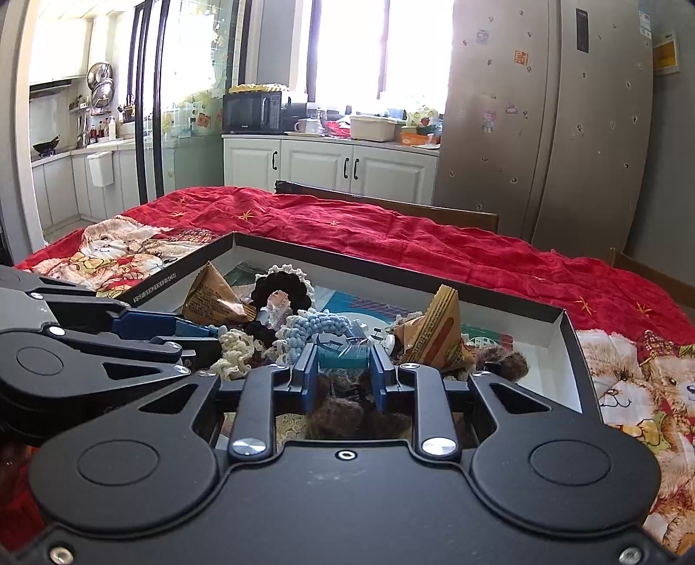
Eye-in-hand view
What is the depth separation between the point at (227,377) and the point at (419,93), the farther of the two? 159.9 centimeters
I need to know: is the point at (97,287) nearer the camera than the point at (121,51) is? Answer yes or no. yes
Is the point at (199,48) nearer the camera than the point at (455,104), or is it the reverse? the point at (455,104)
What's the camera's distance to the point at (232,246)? 31.2 centimeters
